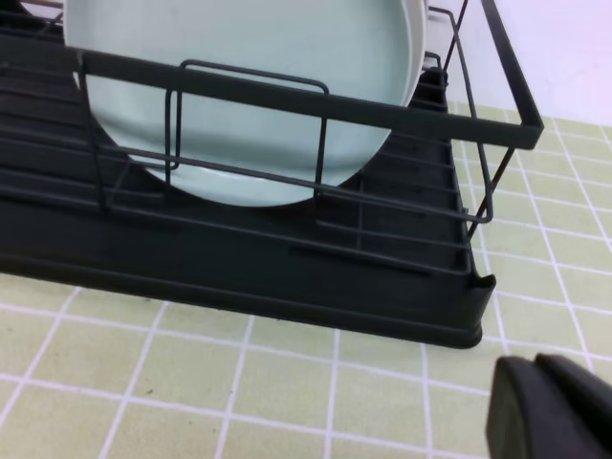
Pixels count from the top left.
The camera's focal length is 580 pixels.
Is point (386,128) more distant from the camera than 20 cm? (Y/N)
Y

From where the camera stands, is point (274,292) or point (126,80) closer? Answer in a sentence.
Of point (274,292) and point (126,80), nearest the camera position is point (126,80).

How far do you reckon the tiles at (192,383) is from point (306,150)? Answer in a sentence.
The distance separating the tiles at (192,383) and point (306,150) is roughly 16.1 cm.

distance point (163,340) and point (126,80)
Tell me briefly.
Straight-line distance, point (163,340) to point (126,80): 12.9 cm.

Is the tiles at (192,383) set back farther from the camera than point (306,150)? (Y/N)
N

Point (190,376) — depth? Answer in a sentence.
Relative to the camera, point (190,376) sits at a depth of 28.6 cm.

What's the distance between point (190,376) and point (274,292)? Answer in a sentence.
The real-world distance between point (190,376) and point (274,292) is approximately 6.8 cm.

